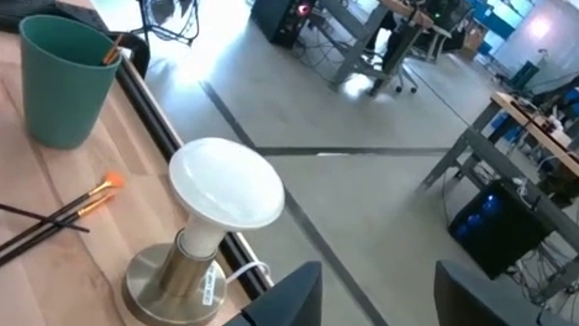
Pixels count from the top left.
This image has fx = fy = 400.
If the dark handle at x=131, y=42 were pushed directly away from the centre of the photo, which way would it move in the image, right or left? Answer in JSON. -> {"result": "left"}
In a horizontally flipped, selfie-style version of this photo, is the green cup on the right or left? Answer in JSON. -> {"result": "right"}
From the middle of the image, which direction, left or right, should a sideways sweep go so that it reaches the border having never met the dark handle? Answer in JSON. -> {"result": "right"}
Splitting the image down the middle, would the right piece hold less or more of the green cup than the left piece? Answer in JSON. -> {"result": "less"}
